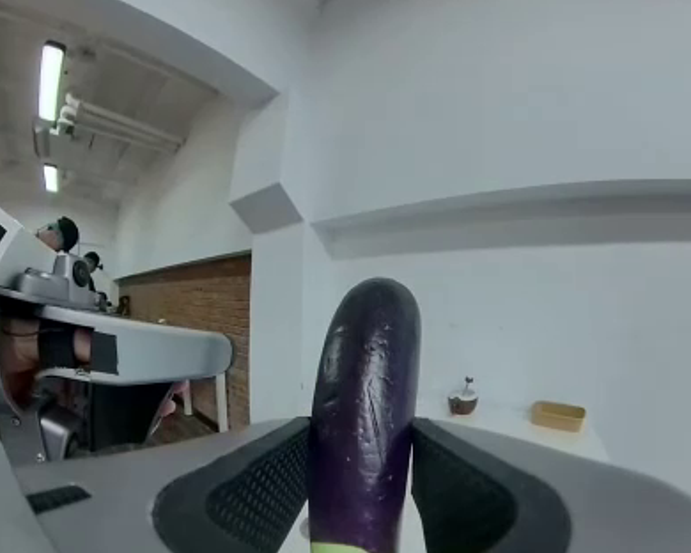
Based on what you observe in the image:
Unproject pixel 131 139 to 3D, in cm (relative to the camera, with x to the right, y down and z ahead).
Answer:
(-259.7, -168.4, 259.8)

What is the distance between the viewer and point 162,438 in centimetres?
183.1

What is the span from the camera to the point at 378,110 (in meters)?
1.09

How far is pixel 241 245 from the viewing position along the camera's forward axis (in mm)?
1699

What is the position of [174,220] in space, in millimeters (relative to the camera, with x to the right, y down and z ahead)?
(-1830, -608, 2596)

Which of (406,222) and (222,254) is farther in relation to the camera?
(222,254)

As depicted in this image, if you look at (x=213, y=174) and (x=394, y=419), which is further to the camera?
(x=213, y=174)

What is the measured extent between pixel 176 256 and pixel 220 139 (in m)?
1.20

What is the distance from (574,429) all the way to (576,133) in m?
0.92

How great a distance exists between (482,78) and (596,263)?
791mm

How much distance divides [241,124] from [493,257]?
1536mm

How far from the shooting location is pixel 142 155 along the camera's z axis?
3.53 m

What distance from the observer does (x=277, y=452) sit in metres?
0.08

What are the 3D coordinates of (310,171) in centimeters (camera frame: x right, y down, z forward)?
(-17.3, -52.2, 127.8)

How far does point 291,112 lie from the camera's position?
1.22 meters

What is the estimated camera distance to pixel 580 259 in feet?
2.35

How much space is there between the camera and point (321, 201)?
4.025 feet

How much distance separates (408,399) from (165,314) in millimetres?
3628

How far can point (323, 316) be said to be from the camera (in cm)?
128.6

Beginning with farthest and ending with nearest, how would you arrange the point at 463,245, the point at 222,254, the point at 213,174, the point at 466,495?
the point at 213,174, the point at 222,254, the point at 463,245, the point at 466,495

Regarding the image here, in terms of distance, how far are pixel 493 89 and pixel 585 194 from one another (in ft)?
1.64

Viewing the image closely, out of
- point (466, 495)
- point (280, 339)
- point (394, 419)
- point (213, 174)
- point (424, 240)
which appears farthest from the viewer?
point (213, 174)

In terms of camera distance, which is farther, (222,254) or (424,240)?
(222,254)
